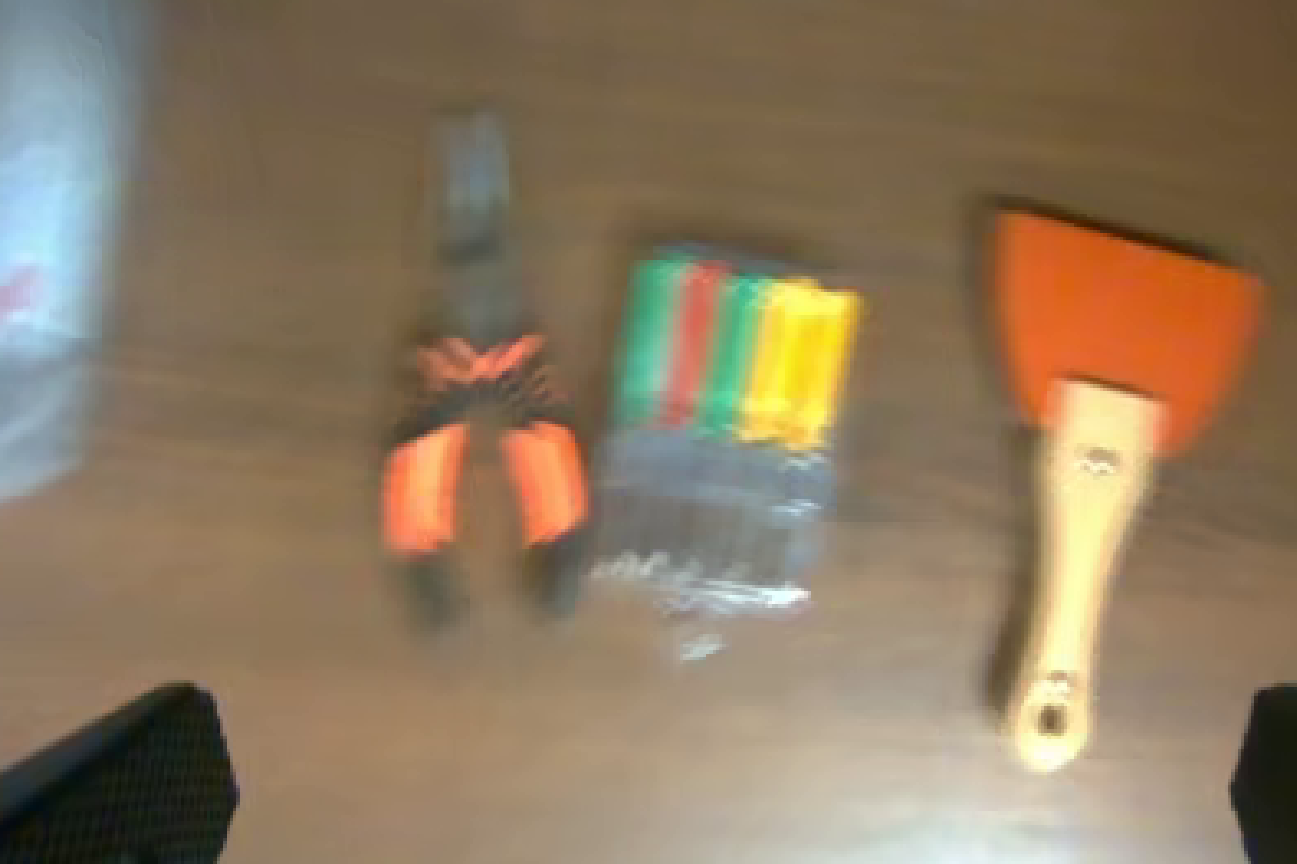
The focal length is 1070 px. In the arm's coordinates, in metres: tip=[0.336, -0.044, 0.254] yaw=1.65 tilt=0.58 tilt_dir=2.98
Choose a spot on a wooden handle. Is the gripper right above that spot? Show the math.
Wooden handle: pixel (1095, 448)
Going straight down, the gripper lands at: (604, 553)
Gap right in the picture: about 0.164 m
Gap up in the picture: about 0.036 m
Picture right, in the arm's axes = (cos(yaw), sin(yaw)) = (cos(1.65), sin(1.65)) = (-0.079, 0.997)
Picture up, in the arm's axes = (-sin(yaw), cos(yaw)) = (-0.997, -0.079)
Move = gap right * picture right + gap up * picture up = 0.164 * (-0.079, 0.997) + 0.036 * (-0.997, -0.079) = (-0.049, 0.161) m
Goal = tip + move = (0.336, -0.044) + (-0.049, 0.161) = (0.287, 0.117) m
Distance to move = sqrt((-0.049)^2 + 0.161^2) = 0.168 m
Lined up (within 0.02 m)? 0.168 >= 0.02, so no
